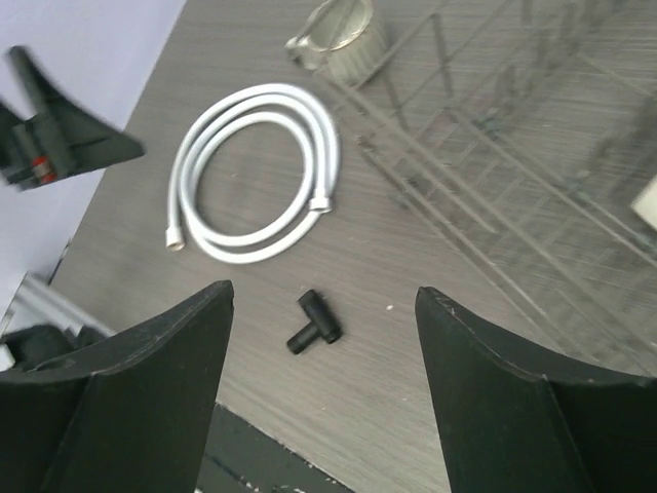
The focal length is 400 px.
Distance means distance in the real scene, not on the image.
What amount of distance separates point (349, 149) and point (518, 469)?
18.89 inches

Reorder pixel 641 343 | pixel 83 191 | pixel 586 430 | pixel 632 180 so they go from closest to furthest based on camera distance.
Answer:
pixel 586 430
pixel 641 343
pixel 632 180
pixel 83 191

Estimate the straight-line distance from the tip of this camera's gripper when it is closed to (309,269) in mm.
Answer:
352

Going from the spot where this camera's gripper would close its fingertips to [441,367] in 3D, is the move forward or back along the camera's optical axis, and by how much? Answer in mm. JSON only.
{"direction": "back", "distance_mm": 36}

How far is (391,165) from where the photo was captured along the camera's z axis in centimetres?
49.3

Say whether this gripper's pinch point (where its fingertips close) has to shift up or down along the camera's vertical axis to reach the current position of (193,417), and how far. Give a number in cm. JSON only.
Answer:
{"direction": "down", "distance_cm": 2.8}

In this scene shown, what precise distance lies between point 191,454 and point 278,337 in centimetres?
39.1

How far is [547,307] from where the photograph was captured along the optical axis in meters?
0.387

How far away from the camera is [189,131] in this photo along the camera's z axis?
62.7cm

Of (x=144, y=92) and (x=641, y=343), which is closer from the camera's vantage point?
(x=641, y=343)

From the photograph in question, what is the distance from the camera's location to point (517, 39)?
1.541 feet

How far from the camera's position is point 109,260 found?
648 millimetres

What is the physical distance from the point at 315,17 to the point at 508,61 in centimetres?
24.3

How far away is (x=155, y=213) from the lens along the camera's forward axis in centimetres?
63.4

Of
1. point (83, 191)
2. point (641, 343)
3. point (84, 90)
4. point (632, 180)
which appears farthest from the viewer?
point (83, 191)

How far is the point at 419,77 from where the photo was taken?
1.670 ft

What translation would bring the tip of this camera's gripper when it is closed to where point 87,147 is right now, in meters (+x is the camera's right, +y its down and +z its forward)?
(-0.208, -0.104, 0.197)

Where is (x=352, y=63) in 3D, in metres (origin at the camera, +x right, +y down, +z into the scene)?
(0.028, -0.224, 0.490)

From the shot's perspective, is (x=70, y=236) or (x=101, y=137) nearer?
(x=101, y=137)

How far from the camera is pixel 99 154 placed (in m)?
0.354

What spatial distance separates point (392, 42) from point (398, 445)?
494mm

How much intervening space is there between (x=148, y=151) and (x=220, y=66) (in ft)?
0.616

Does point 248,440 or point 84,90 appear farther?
point 84,90

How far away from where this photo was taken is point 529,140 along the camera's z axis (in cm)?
43.4

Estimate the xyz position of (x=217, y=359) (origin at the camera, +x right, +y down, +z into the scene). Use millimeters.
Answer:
(-36, 37, 129)

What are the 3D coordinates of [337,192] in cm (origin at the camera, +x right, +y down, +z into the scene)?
(0.9, -6.8, 51.2)

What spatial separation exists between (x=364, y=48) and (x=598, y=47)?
0.255 meters
